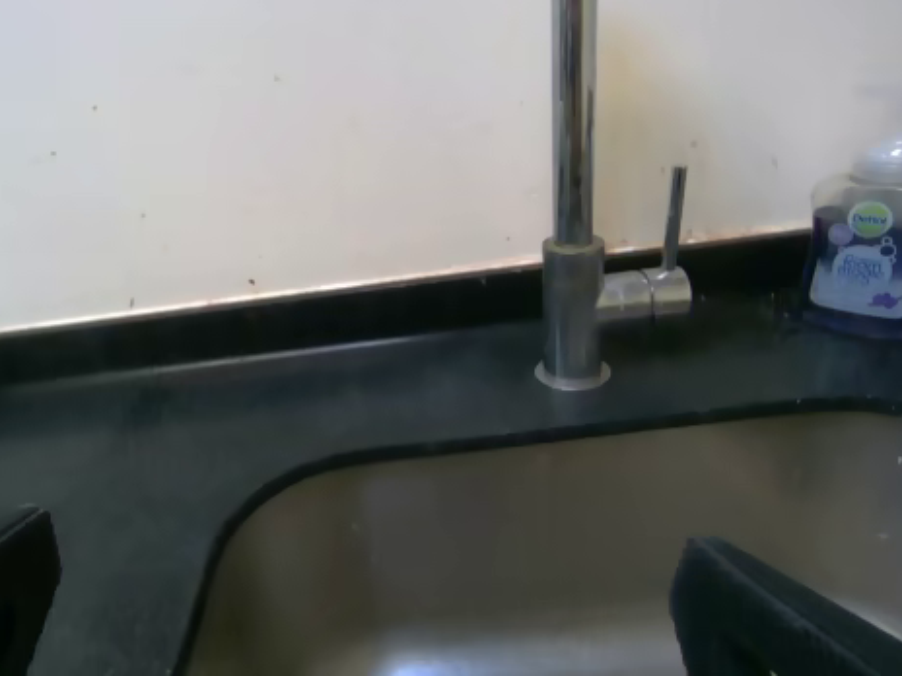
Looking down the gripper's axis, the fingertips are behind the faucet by 0.290m.
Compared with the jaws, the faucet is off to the right.
